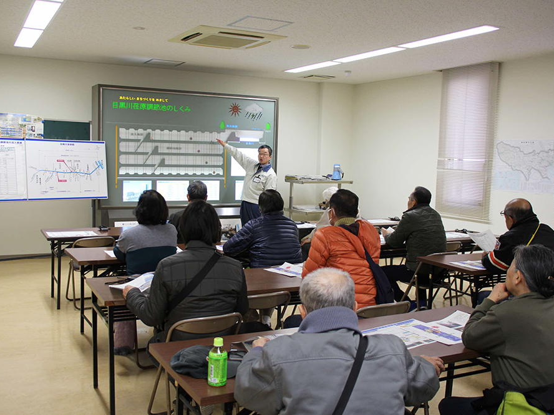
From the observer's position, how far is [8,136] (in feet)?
21.3

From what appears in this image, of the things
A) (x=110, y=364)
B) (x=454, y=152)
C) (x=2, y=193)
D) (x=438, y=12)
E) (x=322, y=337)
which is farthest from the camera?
(x=454, y=152)

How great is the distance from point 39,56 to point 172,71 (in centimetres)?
180

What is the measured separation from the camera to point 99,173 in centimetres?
656

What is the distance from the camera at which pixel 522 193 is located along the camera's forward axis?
20.4ft

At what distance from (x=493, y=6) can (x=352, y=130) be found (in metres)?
4.99

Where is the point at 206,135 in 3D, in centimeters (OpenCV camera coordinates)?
(-102, -104, 733)

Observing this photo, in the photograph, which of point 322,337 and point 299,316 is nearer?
point 322,337

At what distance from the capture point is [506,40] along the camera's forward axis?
5138 mm

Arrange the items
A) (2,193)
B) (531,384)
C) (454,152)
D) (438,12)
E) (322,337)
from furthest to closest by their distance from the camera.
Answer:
(454,152) > (2,193) > (438,12) > (531,384) > (322,337)

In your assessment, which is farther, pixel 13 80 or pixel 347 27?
pixel 13 80

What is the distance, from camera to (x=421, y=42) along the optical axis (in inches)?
208

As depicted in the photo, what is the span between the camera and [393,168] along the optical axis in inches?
319

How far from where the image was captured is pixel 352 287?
1696 mm

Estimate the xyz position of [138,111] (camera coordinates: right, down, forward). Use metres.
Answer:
(-1.85, -1.29, 6.80)

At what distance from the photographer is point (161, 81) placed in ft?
24.4

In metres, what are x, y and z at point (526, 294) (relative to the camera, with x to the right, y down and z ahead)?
(0.98, 0.34, 2.03)

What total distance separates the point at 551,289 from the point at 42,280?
17.5 ft

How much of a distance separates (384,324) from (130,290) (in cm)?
130

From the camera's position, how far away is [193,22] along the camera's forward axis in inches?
183

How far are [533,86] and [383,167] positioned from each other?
106 inches

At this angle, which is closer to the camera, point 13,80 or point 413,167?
point 13,80

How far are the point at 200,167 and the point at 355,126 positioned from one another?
3.01m
